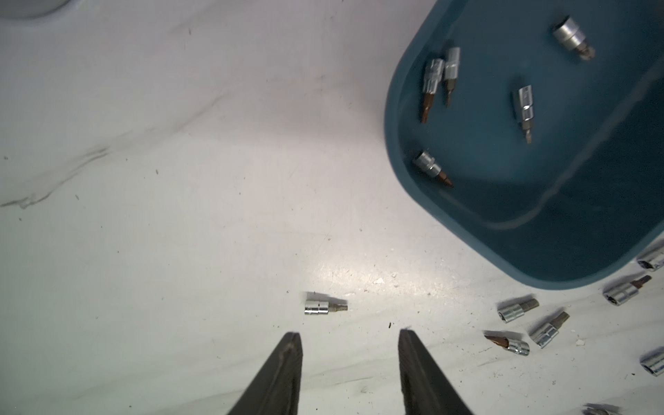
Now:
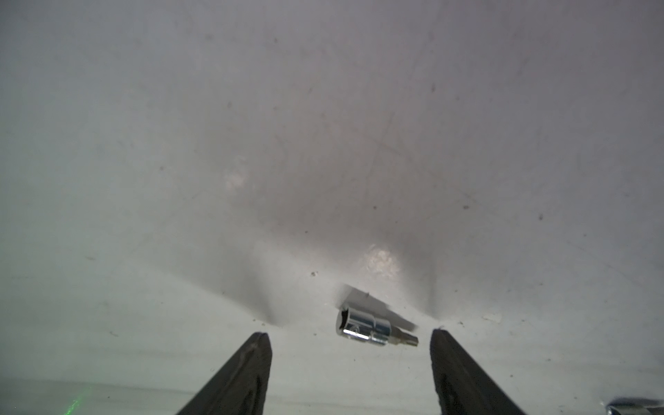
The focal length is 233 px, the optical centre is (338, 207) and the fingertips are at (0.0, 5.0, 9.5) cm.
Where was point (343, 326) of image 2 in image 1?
[305, 310]
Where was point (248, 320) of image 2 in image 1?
[270, 327]
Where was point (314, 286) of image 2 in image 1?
[290, 297]
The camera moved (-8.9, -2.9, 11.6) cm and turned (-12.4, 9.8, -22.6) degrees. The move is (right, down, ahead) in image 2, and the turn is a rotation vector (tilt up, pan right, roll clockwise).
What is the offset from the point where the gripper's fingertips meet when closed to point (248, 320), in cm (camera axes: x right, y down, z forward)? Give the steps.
Same point in image 1: (270, 327)
Lens distortion: small, but non-square pixels can throw off triangulation
Estimated depth ≈ 10.7 cm
Right of the camera ≈ -4.2 cm
Down from the camera ≈ 4.9 cm
From the fingertips = (right, down, depth) - fingertips = (-4.2, 4.9, 10.7) - (0.0, 5.0, 9.5) = (-4.2, -0.1, 1.2) cm
Between the fingers? maybe
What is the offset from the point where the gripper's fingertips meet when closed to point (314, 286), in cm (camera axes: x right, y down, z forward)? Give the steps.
Same point in image 1: (290, 297)
Lens distortion: small
With the camera's turn undone = (290, 297) rotated by (12.4, -9.8, 22.6) degrees = (229, 215)
Shift in x = 229 - 314 = -85 px
Pixels from centre = 229 - 338 = -109 px
Depth = (focal length · move right - pixels from centre · move ahead) / shift = (233 · (-8.9) - (-109) · 11.6) / (-85) = (-2073.7 - (-1264.4)) / (-85) = -809.3 / (-85) = 9.5 cm
Right of the camera ≈ -1.0 cm
Down from the camera ≈ 3.0 cm
From the fingertips = (right, down, depth) - fingertips = (-1.0, 3.0, 9.5) - (0.0, 5.0, 9.5) = (-1.0, -2.0, 0.0) cm
Between the fingers? maybe
